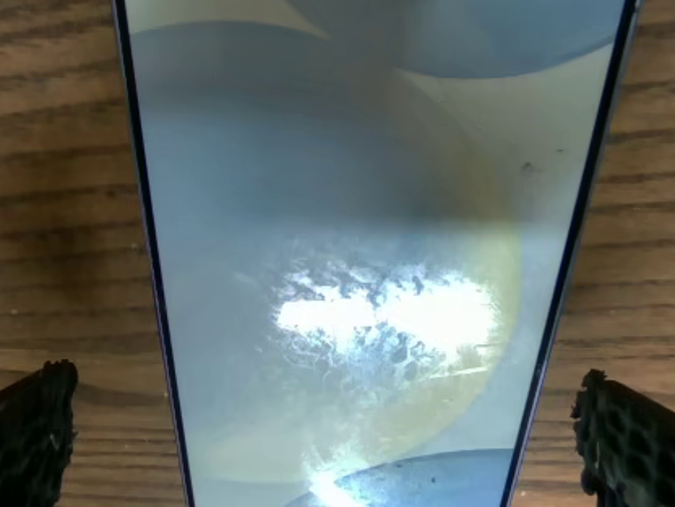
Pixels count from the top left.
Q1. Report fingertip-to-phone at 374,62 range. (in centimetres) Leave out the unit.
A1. 5.9

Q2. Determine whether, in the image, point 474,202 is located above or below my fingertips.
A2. above

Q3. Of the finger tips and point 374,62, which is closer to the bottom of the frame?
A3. the finger tips

